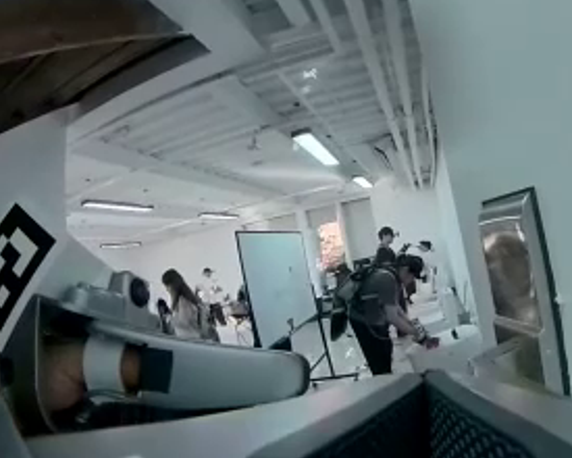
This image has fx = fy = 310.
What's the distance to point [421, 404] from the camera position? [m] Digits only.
0.090
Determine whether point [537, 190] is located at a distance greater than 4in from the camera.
Yep.
